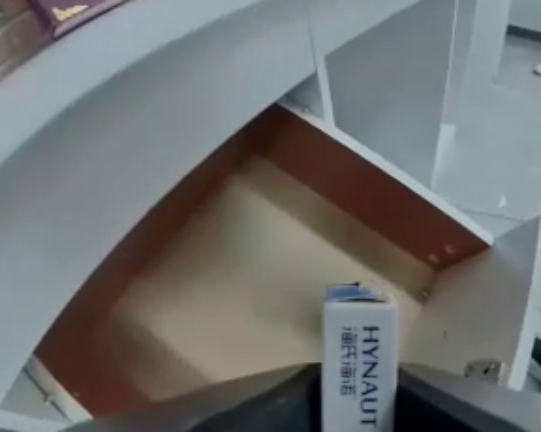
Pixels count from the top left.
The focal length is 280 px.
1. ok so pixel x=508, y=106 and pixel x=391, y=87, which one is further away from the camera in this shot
Pixel x=508, y=106
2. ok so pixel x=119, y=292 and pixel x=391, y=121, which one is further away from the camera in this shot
Pixel x=391, y=121
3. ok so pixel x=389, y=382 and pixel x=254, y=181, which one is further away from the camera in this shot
Pixel x=254, y=181
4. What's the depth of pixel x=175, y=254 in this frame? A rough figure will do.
30 centimeters
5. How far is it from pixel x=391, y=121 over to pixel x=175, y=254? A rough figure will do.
72 centimeters
